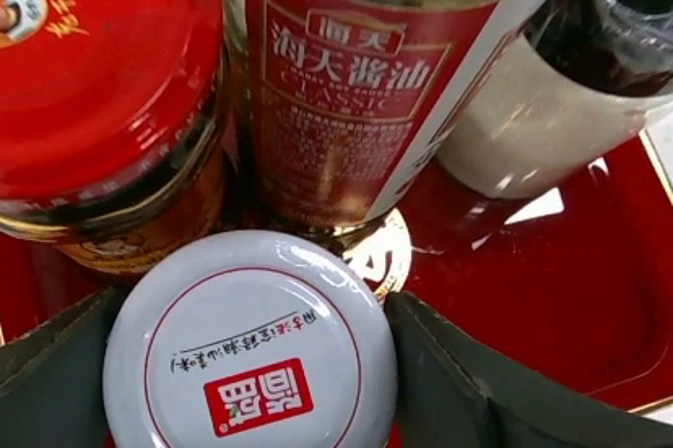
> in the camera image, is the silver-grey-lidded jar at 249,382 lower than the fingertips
Yes
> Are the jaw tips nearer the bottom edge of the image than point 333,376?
No
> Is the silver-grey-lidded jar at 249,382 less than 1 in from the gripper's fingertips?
No
